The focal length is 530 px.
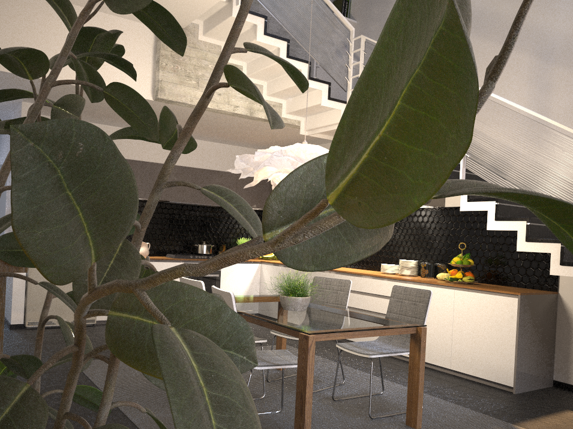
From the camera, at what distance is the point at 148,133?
106 centimetres

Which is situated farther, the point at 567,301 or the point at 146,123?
the point at 567,301

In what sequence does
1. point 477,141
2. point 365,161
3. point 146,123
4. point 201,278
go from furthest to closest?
point 201,278 → point 477,141 → point 146,123 → point 365,161

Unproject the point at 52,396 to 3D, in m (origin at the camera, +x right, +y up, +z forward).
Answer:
(-1.72, -1.35, 3.87)

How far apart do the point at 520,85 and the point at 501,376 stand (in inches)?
114

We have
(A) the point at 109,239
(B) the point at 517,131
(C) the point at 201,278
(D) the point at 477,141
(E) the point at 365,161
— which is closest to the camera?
(E) the point at 365,161

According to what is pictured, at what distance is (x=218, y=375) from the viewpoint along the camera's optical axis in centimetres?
45

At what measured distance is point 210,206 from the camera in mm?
8422

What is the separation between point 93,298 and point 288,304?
3.47 m

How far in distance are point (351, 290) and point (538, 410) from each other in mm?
2707

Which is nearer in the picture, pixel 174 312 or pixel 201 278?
pixel 174 312

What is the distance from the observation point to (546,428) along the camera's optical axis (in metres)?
3.70

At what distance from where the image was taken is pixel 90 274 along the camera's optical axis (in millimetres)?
522

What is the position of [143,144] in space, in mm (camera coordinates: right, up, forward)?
(-2098, 1024, 7889)

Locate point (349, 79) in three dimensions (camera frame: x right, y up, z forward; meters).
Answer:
(0.73, 1.57, 6.24)

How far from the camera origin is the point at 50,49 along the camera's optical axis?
5.46 metres

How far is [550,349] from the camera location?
15.9 ft

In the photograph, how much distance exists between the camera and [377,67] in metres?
0.38

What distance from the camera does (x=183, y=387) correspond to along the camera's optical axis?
0.39 metres

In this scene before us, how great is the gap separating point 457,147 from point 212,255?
7909 mm

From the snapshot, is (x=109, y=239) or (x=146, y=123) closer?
(x=109, y=239)

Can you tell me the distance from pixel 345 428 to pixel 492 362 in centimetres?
196

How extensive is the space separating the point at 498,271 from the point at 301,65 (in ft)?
9.99
